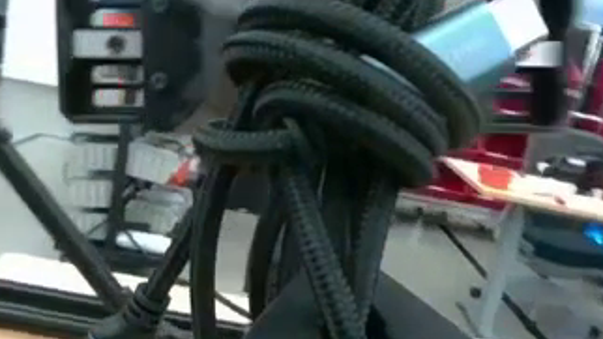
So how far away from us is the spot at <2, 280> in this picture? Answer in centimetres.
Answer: About 64.7 cm
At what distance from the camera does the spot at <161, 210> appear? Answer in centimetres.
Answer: About 293.9 cm
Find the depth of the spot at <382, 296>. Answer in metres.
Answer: About 0.090 m
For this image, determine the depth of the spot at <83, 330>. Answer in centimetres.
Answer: About 59.4 cm
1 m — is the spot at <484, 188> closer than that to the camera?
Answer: No
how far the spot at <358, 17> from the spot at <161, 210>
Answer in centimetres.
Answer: About 294.9 cm
